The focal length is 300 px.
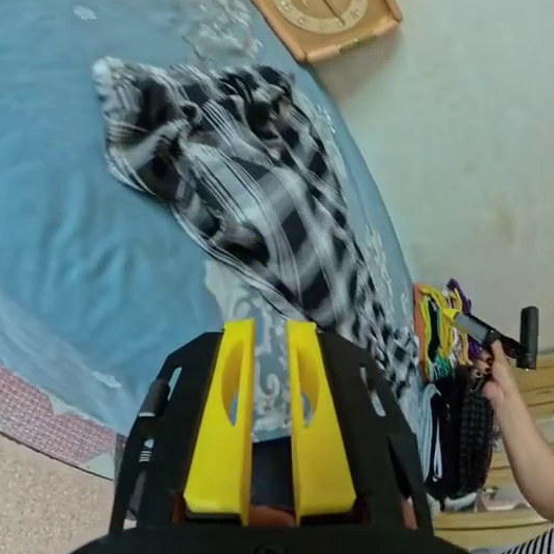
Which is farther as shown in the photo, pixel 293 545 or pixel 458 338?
pixel 458 338

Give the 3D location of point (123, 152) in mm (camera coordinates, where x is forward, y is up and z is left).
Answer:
(221, 109, 126)

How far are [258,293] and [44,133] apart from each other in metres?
0.26

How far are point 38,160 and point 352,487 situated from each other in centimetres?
26.5

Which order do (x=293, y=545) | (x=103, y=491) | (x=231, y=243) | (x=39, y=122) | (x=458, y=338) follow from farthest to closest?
(x=458, y=338)
(x=103, y=491)
(x=231, y=243)
(x=39, y=122)
(x=293, y=545)

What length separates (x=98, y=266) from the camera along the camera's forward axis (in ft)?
0.65

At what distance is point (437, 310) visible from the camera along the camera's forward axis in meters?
1.04

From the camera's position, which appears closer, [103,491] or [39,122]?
[39,122]

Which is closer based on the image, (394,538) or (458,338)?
(394,538)

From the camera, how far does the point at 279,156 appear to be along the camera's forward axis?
46.6 cm

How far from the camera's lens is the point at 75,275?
7.22 inches

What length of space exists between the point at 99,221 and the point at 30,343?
0.343 feet

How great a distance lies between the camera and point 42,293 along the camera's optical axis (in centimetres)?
16.4

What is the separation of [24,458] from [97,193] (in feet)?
2.36

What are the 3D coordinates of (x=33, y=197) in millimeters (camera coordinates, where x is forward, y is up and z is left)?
(164, 65, 169)

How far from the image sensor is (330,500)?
54 millimetres

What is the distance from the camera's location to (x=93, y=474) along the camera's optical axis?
582mm

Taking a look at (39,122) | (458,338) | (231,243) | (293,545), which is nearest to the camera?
(293,545)

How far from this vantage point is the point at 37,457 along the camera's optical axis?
484mm

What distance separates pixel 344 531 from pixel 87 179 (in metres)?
0.26

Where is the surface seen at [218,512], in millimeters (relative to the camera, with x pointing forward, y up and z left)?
(52, -52, 13)

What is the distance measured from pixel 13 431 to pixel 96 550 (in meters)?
0.78

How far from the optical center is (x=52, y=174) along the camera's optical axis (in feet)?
0.58
